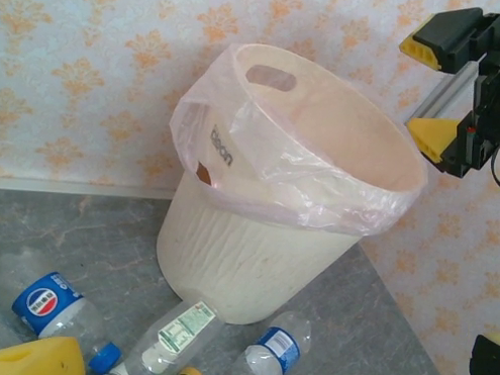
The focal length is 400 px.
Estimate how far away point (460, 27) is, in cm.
32.3
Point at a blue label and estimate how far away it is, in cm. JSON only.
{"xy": [50, 295], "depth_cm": 39.8}
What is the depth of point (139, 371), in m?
0.41
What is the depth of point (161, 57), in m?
0.52
